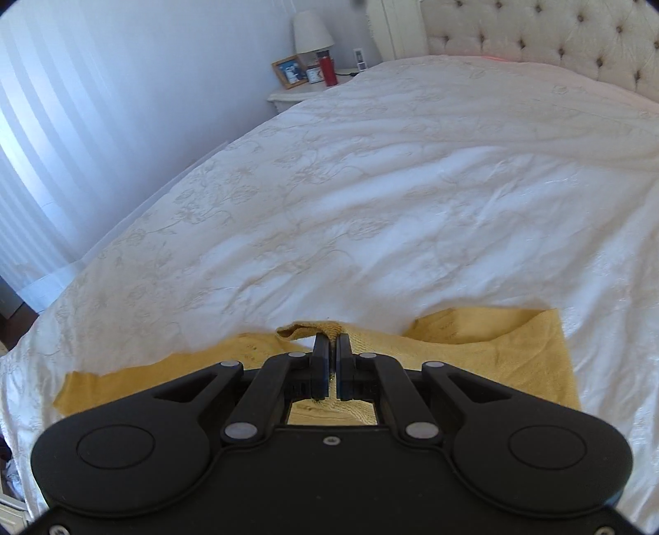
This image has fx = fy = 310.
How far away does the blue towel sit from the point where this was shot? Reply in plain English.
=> No blue towel in view, so I can't say.
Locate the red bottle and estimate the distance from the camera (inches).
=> (327, 70), 46.1 in
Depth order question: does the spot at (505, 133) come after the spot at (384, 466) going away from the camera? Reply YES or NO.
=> YES
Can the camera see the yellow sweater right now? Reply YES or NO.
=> YES
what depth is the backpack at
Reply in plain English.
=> I can't find the backpack in this picture.
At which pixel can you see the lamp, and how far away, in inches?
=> (311, 30), 47.1 in
